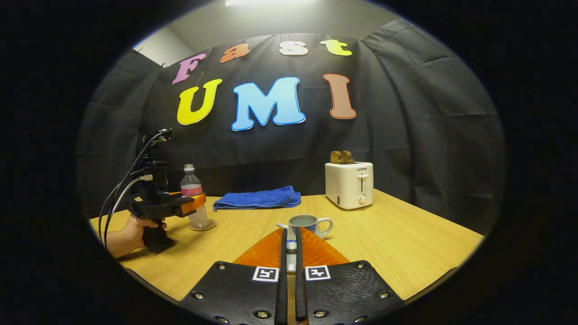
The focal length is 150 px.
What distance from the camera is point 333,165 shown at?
0.496 m

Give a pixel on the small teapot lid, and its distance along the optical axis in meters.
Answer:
[291,246], 0.101 meters

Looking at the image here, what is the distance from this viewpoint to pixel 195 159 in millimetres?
644

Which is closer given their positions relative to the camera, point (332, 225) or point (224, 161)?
point (332, 225)

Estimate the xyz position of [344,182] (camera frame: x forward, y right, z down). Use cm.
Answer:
(42.4, 16.9, 5.8)

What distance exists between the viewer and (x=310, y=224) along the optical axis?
0.266 m

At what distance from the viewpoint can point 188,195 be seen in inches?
11.29

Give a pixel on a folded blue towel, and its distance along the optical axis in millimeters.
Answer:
(257,198), 554 millimeters

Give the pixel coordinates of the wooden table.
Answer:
(406, 243)

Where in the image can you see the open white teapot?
(308, 224)

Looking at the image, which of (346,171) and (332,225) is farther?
(346,171)

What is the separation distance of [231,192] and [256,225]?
0.360 metres

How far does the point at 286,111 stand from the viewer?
2.033ft

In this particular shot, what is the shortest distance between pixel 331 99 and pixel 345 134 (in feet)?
0.683

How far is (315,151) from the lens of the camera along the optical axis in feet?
2.100

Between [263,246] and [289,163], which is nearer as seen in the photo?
[263,246]

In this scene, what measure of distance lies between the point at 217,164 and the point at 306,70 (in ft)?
2.403

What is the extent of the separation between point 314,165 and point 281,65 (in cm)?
65.8

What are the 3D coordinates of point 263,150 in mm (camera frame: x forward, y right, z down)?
(636, -118, -79)

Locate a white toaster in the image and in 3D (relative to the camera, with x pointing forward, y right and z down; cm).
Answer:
(348, 185), at (41.4, 18.1, 6.7)

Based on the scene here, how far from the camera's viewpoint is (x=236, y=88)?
0.619m

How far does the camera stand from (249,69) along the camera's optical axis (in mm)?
628
